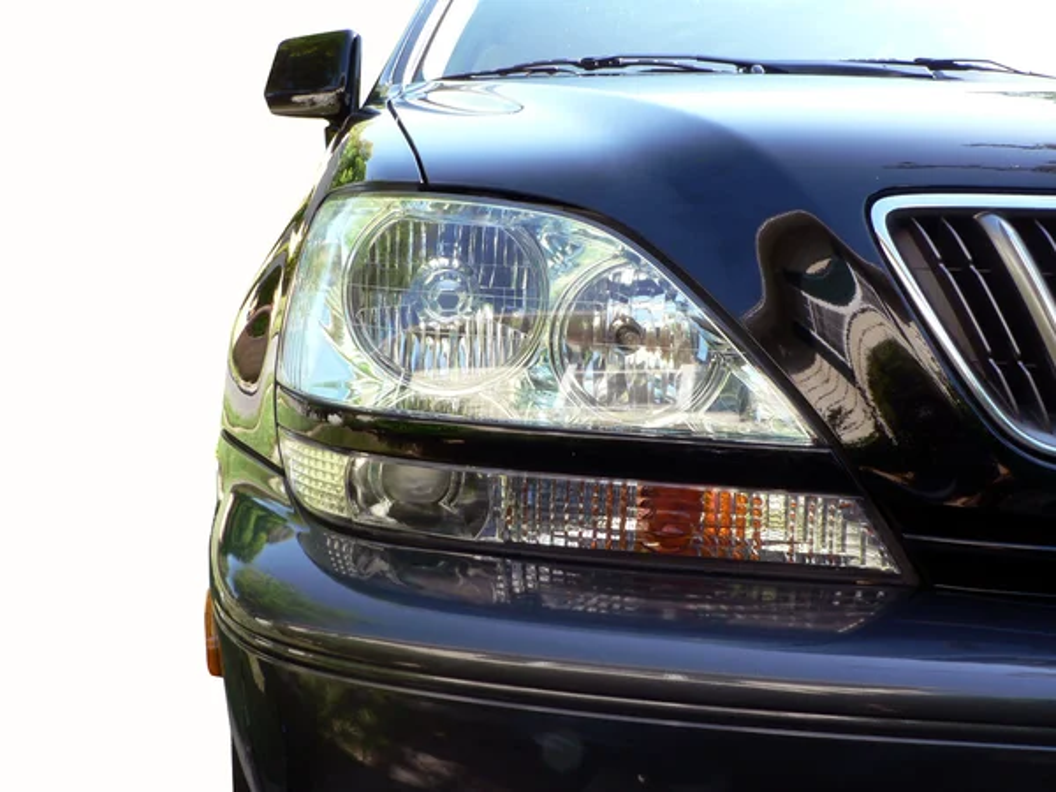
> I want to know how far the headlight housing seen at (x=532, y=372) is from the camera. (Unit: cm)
~183.2 cm
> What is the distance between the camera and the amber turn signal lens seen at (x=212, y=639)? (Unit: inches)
~79.3 in
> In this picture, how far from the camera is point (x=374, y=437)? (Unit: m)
~1.847 m
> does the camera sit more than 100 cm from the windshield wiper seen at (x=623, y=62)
Yes
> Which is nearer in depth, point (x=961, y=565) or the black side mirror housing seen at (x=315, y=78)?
Point (x=961, y=565)
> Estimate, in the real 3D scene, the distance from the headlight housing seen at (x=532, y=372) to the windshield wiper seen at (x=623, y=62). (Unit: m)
~0.758 m
